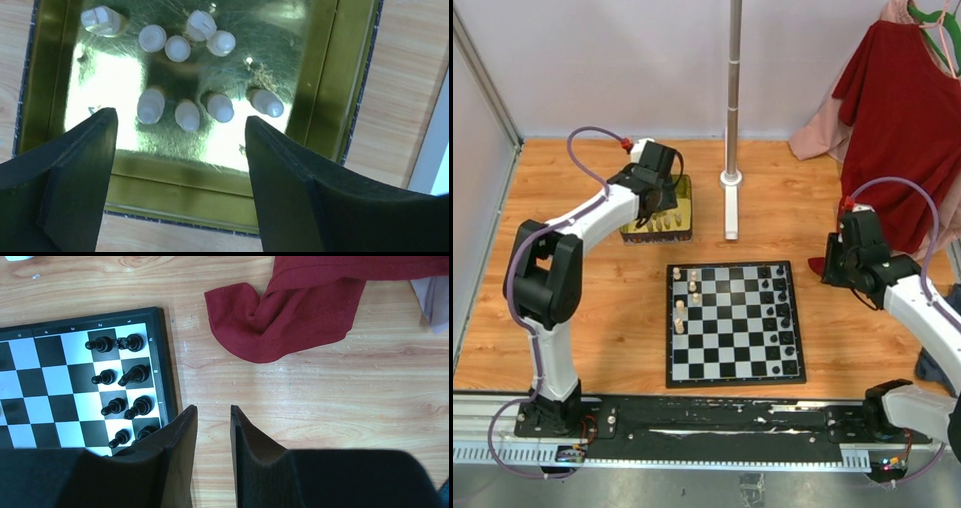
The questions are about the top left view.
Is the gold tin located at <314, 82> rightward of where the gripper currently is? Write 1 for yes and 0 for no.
1
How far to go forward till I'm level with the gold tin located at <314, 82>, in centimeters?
6.1
